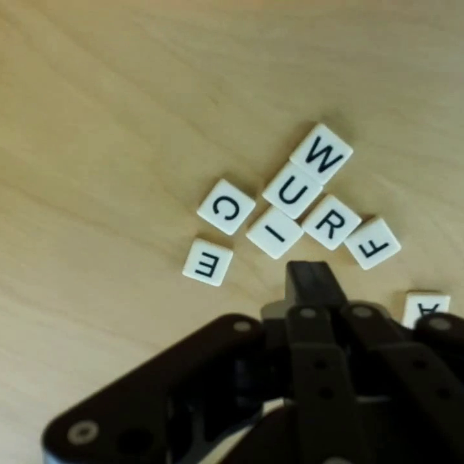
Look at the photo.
From the viewpoint of this photo, the tile at [226, 207] is 7.8 in away.
Width-wise, the tile at [226, 207] comes in at 0.7 in.
